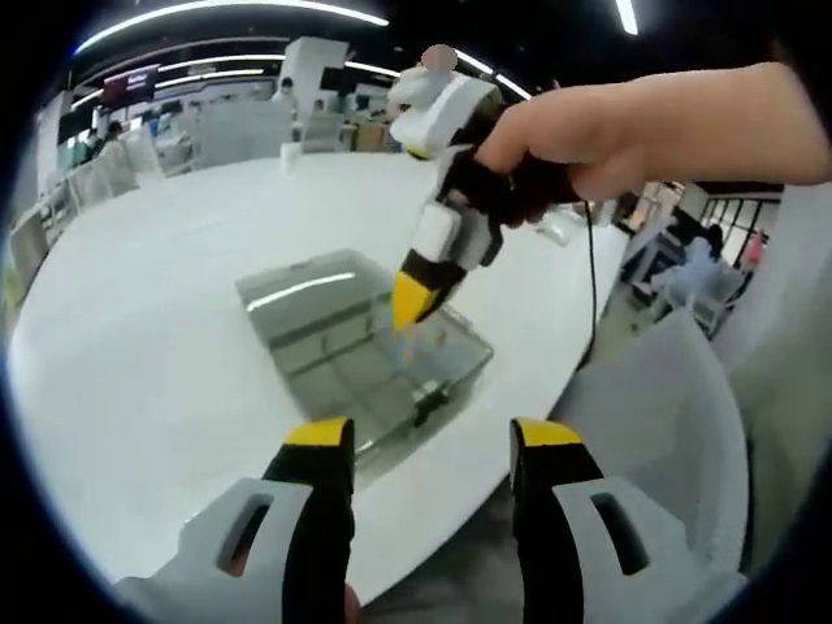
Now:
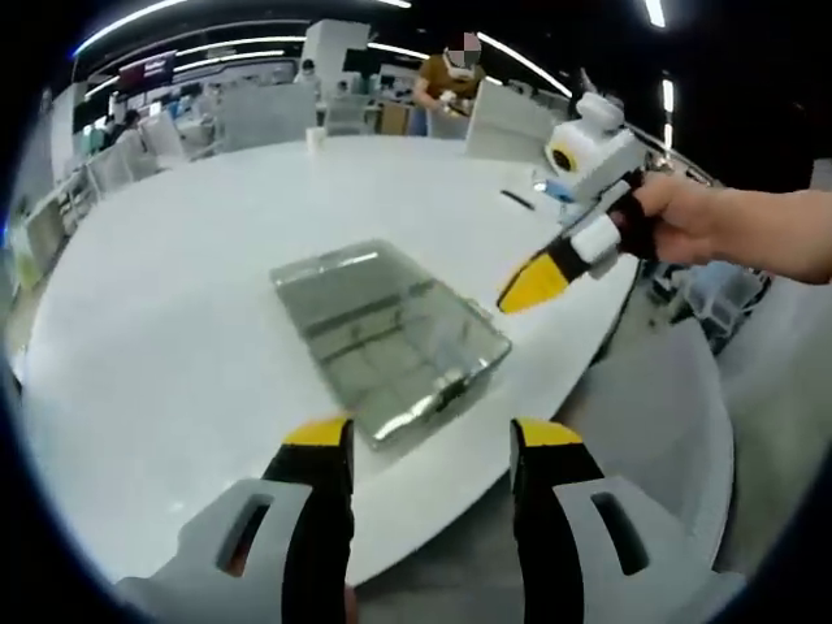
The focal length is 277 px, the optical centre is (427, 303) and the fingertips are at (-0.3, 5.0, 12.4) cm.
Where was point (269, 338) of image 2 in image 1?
[235, 352]
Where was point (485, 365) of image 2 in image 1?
[465, 374]
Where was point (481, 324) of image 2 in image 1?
[458, 330]
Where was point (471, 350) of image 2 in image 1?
[449, 358]
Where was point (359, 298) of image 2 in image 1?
[327, 307]
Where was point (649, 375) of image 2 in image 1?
[642, 371]
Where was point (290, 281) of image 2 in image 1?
[257, 292]
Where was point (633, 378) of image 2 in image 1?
[625, 378]
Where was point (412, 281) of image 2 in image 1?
[383, 289]
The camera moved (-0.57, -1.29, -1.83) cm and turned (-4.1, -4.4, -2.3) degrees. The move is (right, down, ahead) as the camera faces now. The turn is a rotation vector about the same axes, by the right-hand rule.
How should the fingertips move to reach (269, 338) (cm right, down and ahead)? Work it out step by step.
Same point in image 1: (235, 352)
Lens distortion: too large to triangulate
Estimated depth: about 25.8 cm
Right of the camera: about -16.7 cm
Down from the camera: about 3.8 cm
From the fingertips = (right, down, depth) - fingertips = (-16.7, 3.8, 25.8) - (-0.3, 5.0, 12.4) = (-16.4, -1.2, 13.4) cm
If I closed now, would that point be between the fingertips? no
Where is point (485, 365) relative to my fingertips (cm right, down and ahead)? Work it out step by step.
Same point in image 1: (465, 374)
Lens distortion: small
Corrected for the turn = (465, 374) rotated by (4.1, 4.4, 2.3) degrees = (484, 356)
Disparity in y = 356 - 365 = -9 px, too small to triangulate
Estimated depth: about 23.7 cm
Right of the camera: about 5.2 cm
Down from the camera: about 5.6 cm
From the fingertips = (right, down, depth) - fingertips = (5.2, 5.6, 23.7) - (-0.3, 5.0, 12.4) = (5.5, 0.6, 11.3) cm
If I closed now, would that point be between the fingertips? no
